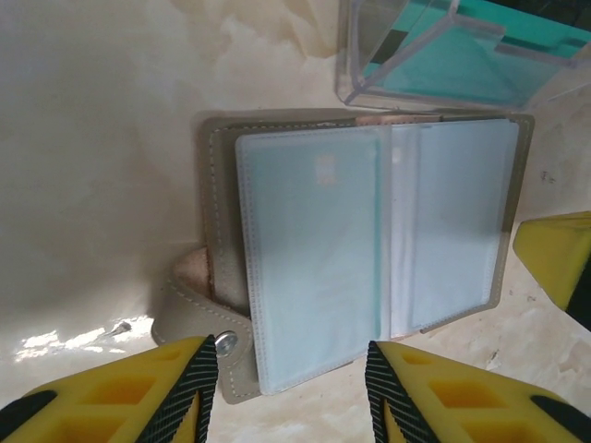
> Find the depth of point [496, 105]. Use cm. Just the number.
16.8
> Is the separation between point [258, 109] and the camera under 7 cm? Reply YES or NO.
NO
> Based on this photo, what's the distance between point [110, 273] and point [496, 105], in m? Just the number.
0.177
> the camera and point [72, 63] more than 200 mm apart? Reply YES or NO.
NO
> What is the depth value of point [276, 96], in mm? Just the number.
123
